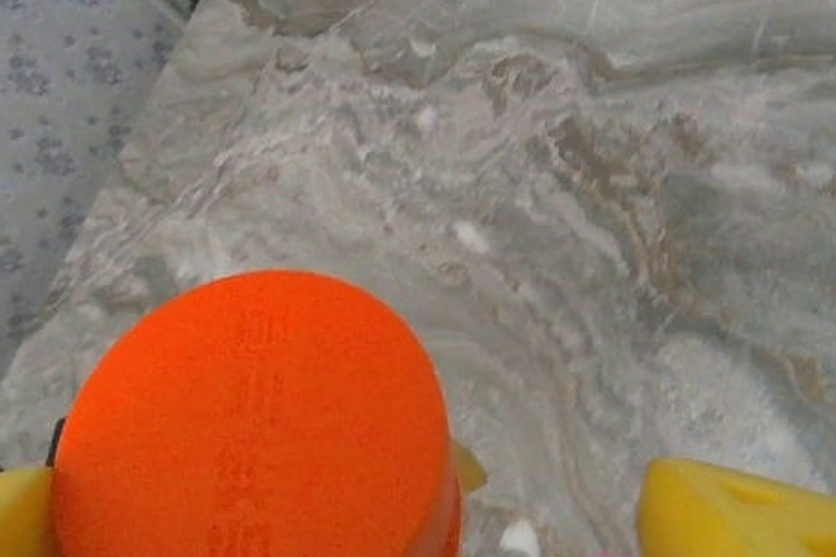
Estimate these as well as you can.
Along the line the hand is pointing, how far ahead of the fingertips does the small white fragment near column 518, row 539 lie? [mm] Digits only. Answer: 189
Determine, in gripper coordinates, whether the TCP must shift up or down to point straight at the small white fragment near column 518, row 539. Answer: down
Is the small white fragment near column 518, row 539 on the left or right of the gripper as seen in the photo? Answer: right
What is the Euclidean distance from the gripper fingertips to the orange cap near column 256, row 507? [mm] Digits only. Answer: 17
